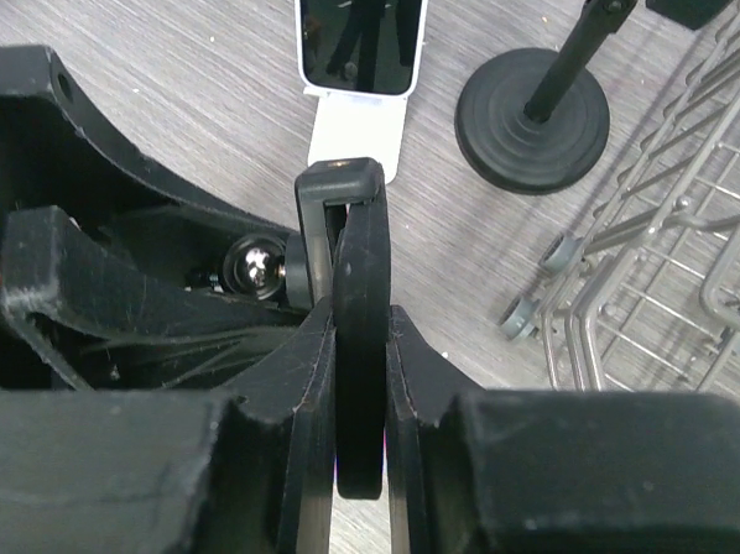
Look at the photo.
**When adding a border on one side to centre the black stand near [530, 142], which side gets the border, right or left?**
Right.

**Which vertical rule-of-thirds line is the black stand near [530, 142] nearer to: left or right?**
Right.

